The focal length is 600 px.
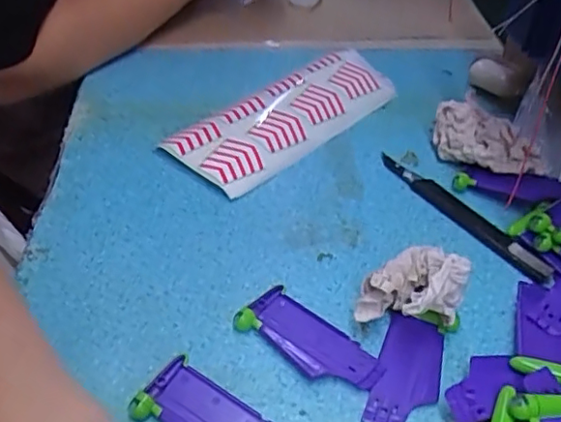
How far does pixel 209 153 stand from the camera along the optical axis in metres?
0.48

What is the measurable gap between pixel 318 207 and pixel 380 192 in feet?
0.17

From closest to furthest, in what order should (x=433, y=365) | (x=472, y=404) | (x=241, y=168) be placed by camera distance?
1. (x=472, y=404)
2. (x=433, y=365)
3. (x=241, y=168)

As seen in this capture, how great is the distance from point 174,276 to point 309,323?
0.10 m

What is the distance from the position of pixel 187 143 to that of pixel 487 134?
24.0 cm

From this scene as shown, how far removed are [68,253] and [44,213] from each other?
47 millimetres

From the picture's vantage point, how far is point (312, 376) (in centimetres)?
35.0

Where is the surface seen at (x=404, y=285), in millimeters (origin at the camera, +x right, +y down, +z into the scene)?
(77, 46, 368)

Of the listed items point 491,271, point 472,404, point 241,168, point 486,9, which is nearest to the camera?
point 472,404

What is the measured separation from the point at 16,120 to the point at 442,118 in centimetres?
44.7

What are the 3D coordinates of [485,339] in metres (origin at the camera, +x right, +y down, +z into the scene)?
(0.128, 0.080, 0.376)

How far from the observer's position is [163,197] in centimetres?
45.4

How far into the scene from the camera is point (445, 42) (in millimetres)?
642

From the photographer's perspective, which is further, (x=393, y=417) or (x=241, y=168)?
(x=241, y=168)

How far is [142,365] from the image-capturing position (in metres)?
0.35

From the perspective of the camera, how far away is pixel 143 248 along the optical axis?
0.42 meters

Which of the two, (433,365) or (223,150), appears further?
(223,150)

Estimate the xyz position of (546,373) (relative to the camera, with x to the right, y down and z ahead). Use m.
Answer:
(0.147, 0.090, 0.331)

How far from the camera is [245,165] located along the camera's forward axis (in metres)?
0.47

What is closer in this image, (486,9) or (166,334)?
(166,334)

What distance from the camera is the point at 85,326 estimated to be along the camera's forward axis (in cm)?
37.0

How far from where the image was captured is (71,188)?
46.1 centimetres

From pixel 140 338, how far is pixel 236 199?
133mm
